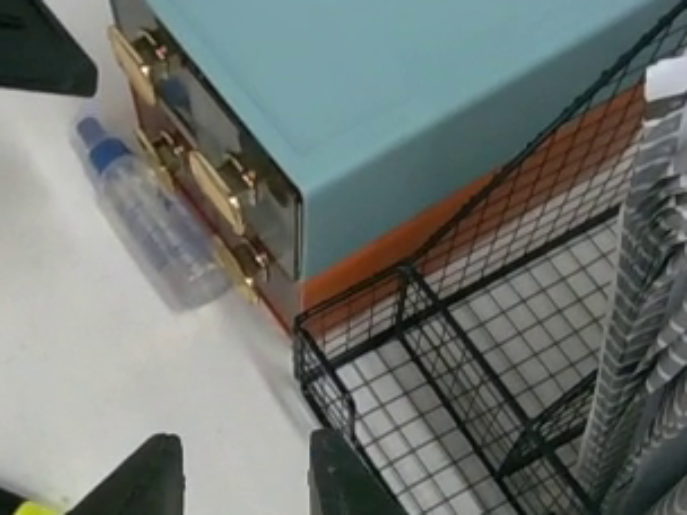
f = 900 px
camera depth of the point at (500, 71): 36.4 centimetres.
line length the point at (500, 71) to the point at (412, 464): 18.7 centimetres.
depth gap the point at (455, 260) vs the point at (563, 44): 10.8 centimetres.
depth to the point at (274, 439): 43.4 centimetres.
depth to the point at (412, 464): 43.0 centimetres.
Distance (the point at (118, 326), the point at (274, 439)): 10.3 centimetres.
